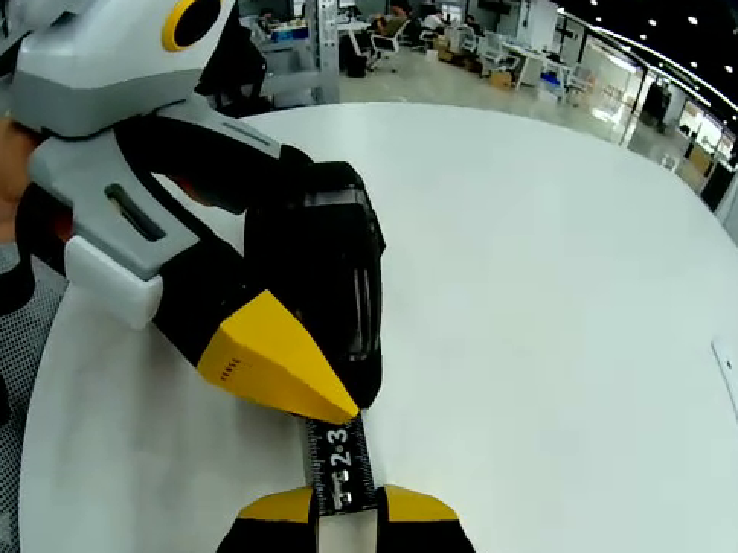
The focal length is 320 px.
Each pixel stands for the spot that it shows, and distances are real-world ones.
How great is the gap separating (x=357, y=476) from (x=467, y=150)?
317 mm

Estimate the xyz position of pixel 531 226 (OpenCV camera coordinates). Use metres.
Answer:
(0.129, -0.044, 0.234)

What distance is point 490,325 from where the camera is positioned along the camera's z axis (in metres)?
0.171

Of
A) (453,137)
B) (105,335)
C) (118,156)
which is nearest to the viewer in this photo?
(118,156)

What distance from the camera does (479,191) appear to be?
0.259 m

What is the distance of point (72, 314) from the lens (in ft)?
0.548

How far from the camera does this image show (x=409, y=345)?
0.529 feet

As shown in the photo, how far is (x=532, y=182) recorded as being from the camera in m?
0.284

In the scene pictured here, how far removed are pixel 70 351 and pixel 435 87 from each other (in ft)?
12.214

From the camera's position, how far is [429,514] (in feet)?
0.234

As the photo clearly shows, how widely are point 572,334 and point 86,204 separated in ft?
0.783

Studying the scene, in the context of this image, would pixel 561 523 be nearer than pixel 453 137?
Yes

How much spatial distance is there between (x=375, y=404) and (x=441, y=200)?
0.168m

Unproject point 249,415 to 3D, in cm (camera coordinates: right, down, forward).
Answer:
(-5.6, 6.4, 13.4)

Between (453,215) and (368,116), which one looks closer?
(453,215)

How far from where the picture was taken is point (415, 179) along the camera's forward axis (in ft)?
0.867

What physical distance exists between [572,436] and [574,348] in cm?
5.5

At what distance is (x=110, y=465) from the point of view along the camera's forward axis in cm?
10.5

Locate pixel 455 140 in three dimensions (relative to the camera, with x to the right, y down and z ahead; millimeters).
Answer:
(96, -153, 329)

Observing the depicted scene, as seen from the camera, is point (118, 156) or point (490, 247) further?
point (490, 247)

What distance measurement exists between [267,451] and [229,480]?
0.023 meters

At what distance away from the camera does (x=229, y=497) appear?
0.106 m

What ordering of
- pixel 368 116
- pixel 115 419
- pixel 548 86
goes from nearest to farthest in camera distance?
pixel 115 419 → pixel 368 116 → pixel 548 86
